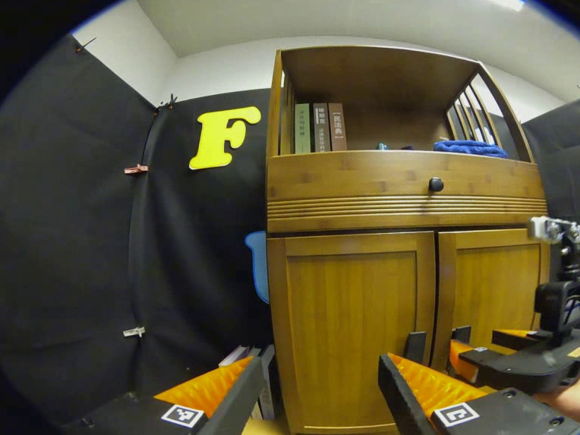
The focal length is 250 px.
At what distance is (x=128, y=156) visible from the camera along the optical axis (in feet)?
2.799

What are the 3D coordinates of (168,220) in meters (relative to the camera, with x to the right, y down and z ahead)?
(-0.490, 0.001, 0.890)

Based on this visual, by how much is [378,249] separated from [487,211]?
0.737ft

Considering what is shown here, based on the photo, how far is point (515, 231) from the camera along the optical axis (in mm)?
309

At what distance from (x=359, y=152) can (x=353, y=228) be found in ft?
0.513

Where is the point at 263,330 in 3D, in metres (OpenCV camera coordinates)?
(-0.110, 0.474, 0.815)

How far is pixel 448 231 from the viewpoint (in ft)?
1.153

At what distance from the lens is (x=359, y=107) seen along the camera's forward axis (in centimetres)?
82.7

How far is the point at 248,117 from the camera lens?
38.35 inches

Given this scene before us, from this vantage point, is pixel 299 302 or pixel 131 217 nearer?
pixel 299 302

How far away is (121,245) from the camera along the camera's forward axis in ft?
2.594

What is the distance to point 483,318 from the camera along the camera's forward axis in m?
0.305

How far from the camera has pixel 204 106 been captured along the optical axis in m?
1.011

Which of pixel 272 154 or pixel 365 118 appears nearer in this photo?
pixel 272 154

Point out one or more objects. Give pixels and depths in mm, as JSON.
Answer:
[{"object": "shoe cabinet", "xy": [405, 194], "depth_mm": 374}]

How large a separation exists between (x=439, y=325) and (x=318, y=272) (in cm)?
24.7

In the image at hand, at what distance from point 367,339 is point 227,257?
630 millimetres

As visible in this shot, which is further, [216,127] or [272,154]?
[216,127]
